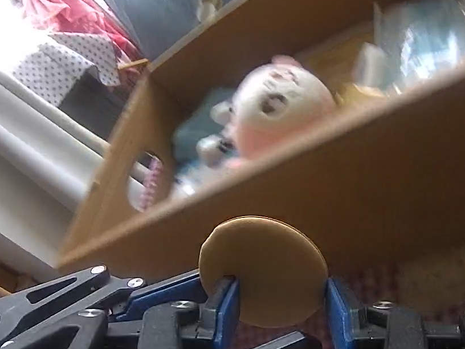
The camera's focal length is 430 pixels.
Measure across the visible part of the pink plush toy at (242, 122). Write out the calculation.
Real span ≈ 12.4 cm
Edges: (197, 151), (316, 77)
Span in the image = √((316 - 197)² + (151 - 77)²) = 140 px
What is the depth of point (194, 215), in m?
0.240
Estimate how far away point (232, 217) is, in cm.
23.7
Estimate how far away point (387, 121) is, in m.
0.178
